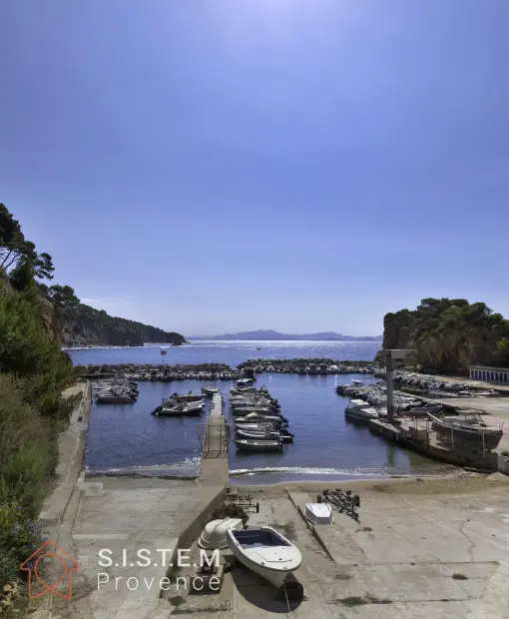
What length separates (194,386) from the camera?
74.6m

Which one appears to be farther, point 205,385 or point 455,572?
point 205,385

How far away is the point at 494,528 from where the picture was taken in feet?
45.8

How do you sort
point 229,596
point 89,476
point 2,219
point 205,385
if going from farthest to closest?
point 205,385 > point 2,219 > point 89,476 > point 229,596

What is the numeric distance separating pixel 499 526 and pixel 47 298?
73539mm

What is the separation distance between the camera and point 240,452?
1201 inches

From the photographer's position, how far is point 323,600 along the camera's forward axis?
880 cm

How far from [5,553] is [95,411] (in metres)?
43.4

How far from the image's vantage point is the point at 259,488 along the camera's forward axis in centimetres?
2095

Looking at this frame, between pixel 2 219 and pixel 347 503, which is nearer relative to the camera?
pixel 347 503

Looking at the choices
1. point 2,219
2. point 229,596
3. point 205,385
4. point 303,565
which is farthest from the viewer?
point 205,385

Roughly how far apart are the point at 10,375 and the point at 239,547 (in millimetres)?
10420

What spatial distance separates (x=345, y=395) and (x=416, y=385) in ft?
39.8

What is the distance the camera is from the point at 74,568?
31.1 ft

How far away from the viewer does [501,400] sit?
46750 mm

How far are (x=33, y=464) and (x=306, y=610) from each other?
22.8 ft

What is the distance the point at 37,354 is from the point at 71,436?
1109 centimetres

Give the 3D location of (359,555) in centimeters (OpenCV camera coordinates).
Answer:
(288, 672, 1141)

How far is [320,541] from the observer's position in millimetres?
12477

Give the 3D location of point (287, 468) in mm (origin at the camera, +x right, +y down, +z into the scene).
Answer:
(2136, 10170, 26672)

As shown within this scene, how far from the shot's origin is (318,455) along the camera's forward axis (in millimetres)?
30297

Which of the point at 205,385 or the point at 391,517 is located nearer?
the point at 391,517

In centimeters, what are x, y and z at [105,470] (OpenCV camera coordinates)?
(-900, 972, 2517)
